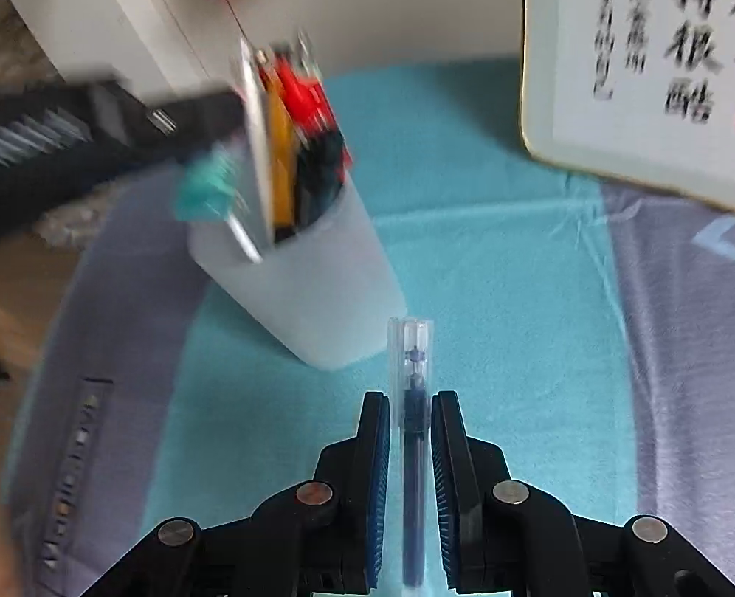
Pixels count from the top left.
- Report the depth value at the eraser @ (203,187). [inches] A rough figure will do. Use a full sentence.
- The eraser @ (203,187) sits 5 in from the camera.
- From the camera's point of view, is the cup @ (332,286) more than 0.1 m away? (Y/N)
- Y
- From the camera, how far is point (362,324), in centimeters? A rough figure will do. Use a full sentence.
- Relative to the camera, point (362,324) sits at a depth of 21 cm.
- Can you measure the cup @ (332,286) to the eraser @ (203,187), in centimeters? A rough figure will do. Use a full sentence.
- The eraser @ (203,187) lies at a distance from the cup @ (332,286) of about 7 cm.
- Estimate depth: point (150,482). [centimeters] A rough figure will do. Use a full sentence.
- The camera sees point (150,482) at a depth of 23 cm.
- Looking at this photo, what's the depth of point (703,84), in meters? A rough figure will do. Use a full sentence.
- From the viewpoint of this photo, point (703,84) is 0.17 m away.
